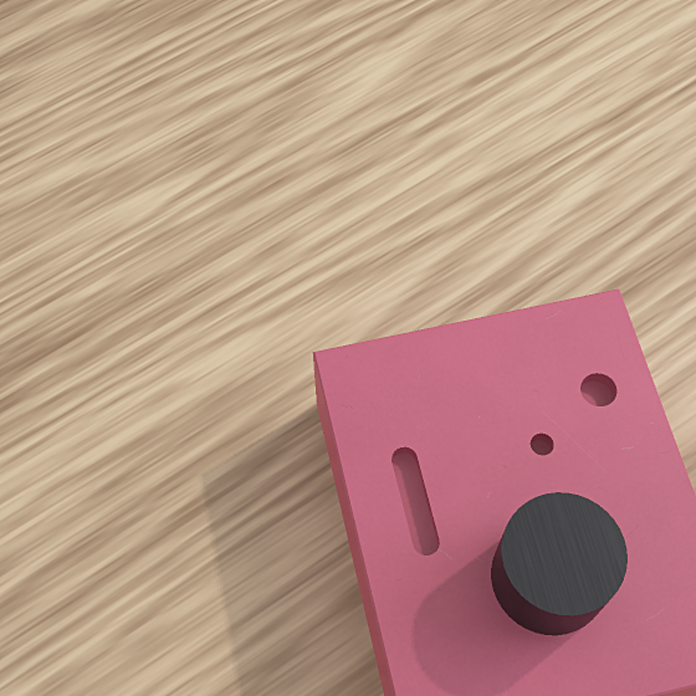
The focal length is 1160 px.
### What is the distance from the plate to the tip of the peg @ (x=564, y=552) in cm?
2.1 cm.

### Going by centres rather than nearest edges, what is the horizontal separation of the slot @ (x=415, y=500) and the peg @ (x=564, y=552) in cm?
3.5 cm.

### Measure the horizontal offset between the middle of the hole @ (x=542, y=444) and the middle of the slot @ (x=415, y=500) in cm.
3.3 cm.

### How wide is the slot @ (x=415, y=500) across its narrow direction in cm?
0.6 cm.

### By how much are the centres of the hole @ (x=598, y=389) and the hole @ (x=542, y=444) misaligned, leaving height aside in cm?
2.0 cm.

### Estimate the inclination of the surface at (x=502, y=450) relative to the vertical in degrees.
90 degrees.

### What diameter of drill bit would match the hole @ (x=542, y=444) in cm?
0.6 cm.

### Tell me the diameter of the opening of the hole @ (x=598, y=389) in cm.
0.9 cm.

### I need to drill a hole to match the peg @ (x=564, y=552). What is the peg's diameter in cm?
2.6 cm.

